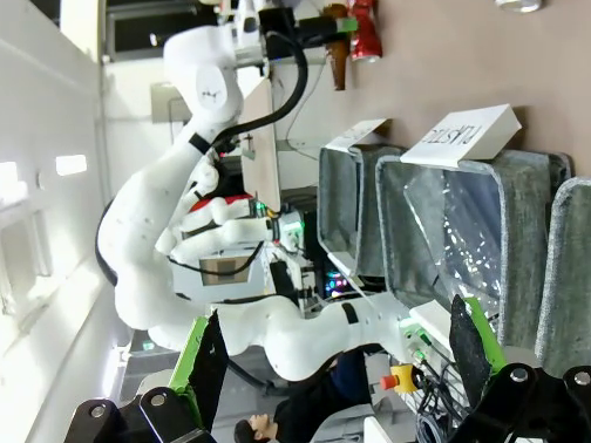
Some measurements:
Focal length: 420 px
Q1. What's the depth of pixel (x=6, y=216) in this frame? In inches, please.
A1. about 103.1 inches

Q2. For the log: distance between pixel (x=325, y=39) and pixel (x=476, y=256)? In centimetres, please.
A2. about 46.6 centimetres

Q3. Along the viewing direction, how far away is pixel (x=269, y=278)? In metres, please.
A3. about 2.180 metres

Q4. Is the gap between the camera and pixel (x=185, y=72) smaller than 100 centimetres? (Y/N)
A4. Y

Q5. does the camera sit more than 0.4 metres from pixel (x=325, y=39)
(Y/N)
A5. Y

